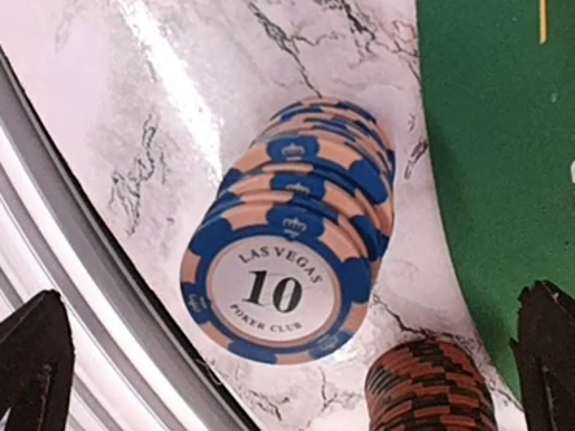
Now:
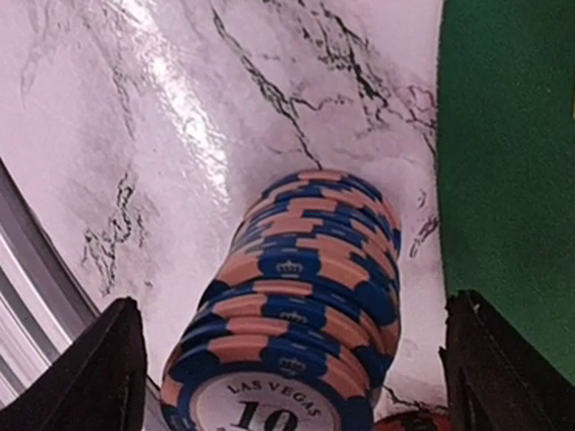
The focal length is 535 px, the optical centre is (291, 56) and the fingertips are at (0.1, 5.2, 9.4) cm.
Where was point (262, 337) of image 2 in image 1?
[270, 204]
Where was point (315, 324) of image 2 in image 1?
[316, 194]
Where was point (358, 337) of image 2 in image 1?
[354, 207]
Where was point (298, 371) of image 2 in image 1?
[299, 232]
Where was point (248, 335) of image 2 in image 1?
[258, 204]
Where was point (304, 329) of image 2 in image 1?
[307, 198]
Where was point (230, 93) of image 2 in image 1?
[239, 35]
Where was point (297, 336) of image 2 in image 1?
[300, 202]
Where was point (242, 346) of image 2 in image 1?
[252, 211]
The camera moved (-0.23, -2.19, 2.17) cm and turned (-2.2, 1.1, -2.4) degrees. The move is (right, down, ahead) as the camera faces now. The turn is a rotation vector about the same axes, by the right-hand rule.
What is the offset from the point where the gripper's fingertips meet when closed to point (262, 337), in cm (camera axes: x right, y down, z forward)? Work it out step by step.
Same point in image 1: (270, 204)
Lens distortion: too large to triangulate
Depth ≈ 7.8 cm
Right of the camera ≈ -0.5 cm
Down from the camera ≈ 4.5 cm
From the fingertips = (right, down, depth) - fingertips = (-0.5, 4.5, 7.8) - (0.1, 5.2, 9.4) = (-0.6, -0.7, -1.6) cm
Between the fingers? maybe
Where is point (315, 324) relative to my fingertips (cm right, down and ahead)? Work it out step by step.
Same point in image 1: (316, 194)
Lens distortion: too large to triangulate
Depth ≈ 8.2 cm
Right of the camera ≈ 0.4 cm
Down from the camera ≈ 4.5 cm
From the fingertips = (right, down, depth) - fingertips = (0.4, 4.5, 8.2) - (0.1, 5.2, 9.4) = (0.3, -0.7, -1.2) cm
Between the fingers? maybe
